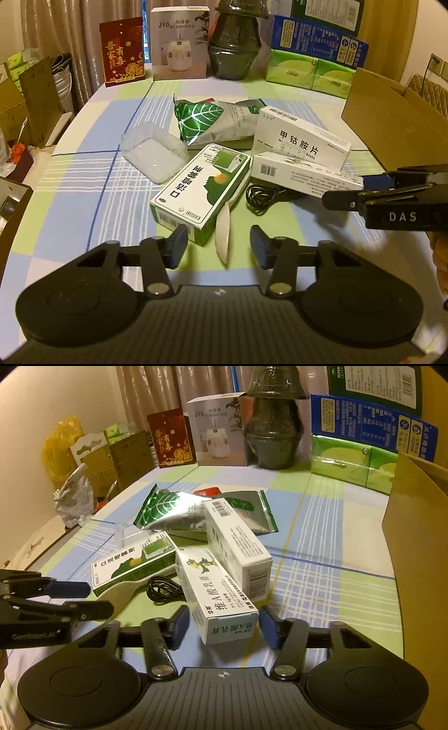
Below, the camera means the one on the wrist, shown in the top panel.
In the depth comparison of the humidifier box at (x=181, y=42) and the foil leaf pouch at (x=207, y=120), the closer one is the foil leaf pouch.
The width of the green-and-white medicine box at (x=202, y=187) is 0.057 m.
